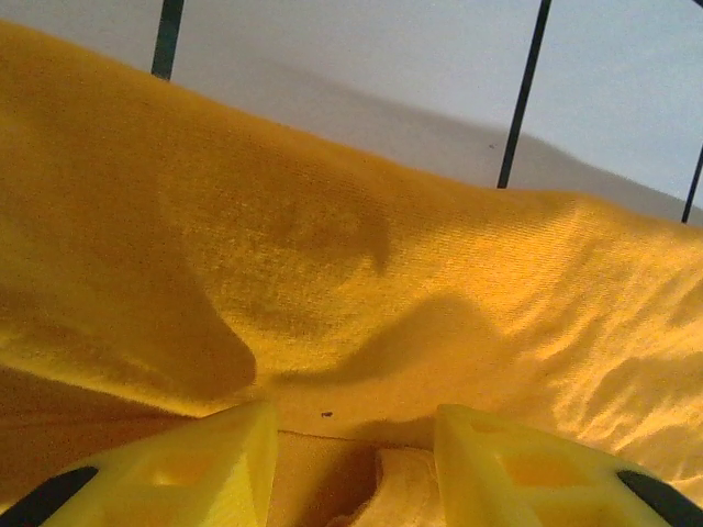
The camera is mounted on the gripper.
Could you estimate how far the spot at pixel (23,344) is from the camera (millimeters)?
I'd estimate 73mm.

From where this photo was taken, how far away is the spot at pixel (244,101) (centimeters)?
The camera is 10.1cm from the spot at pixel (244,101).

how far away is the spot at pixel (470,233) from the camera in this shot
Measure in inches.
4.1in from the camera.

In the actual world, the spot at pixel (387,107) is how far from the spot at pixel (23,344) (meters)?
Around 0.096m.

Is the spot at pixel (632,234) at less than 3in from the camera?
no

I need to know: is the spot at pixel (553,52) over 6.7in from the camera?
no

